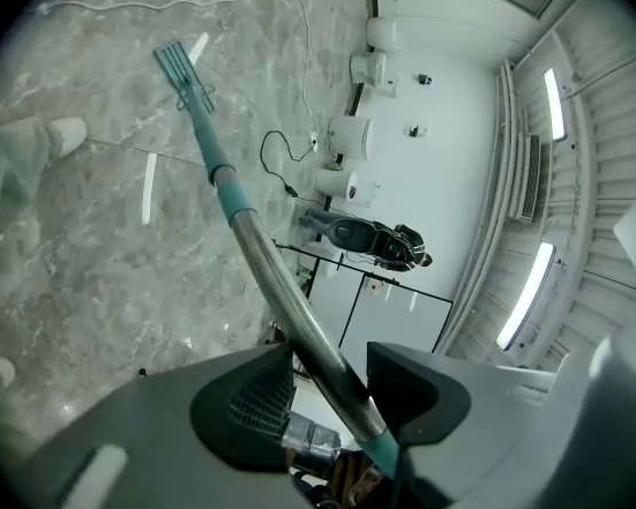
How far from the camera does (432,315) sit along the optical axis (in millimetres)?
1358

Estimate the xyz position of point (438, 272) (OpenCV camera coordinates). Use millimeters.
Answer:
(1939, 290, 2449)

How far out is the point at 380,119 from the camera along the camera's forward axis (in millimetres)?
2329

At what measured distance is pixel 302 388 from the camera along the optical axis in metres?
3.322

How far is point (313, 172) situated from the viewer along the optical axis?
1860 millimetres

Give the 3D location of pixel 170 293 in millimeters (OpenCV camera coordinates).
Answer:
(-671, 171, 652)

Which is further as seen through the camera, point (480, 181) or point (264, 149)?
point (480, 181)

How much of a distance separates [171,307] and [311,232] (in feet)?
6.525

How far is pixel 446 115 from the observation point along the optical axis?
6.582 feet

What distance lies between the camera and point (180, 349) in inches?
29.29

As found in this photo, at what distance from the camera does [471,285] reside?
205.7 cm

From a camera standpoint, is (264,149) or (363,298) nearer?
(264,149)

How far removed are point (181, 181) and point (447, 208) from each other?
10.135ft

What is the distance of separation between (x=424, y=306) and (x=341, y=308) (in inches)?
69.17

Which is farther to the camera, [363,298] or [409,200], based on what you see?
[409,200]

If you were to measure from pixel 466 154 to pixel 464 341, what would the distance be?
303.2 centimetres

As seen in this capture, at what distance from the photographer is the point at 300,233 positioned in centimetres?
209.5
